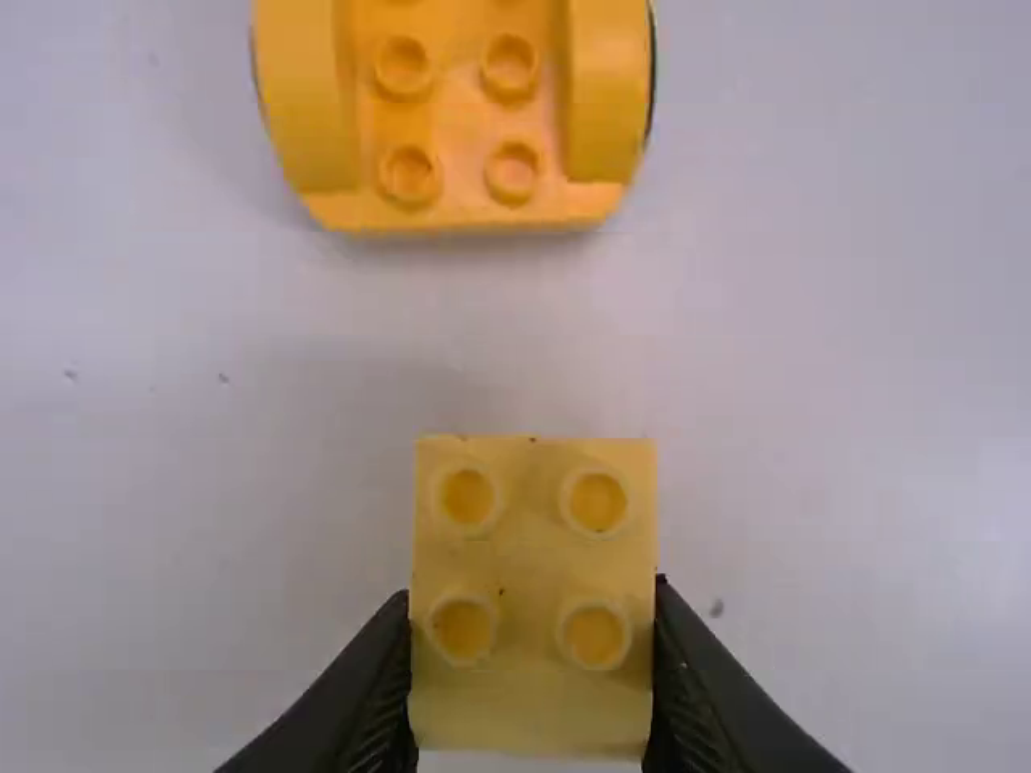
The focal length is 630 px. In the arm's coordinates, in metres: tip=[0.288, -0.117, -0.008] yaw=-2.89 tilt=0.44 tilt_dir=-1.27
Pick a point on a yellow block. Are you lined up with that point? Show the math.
Yellow block: at (532, 598)
Going straight down, the gripper lands at: (532, 620)
Offset right in the picture ≈ 0.001 m
Offset up in the picture ≈ 0.007 m
Picture right, in the arm's axes = (cos(yaw), sin(yaw)) = (cos(-2.89), sin(-2.89)) = (-0.969, -0.249)
Picture up, in the arm's axes = (-sin(yaw), cos(yaw)) = (0.249, -0.969)
Move = offset right · picture right + offset up · picture up = 0.001 · (-0.969, -0.249) + 0.007 · (0.249, -0.969) = (0.001, -0.007) m
Target = tip + move = (0.288, -0.117) + (0.001, -0.007) = (0.289, -0.124) m
Length of the move = √(0.001² + (-0.007)²) = 0.007 m
Lined up (within 0.02 m)? 0.007 < 0.02, so yes
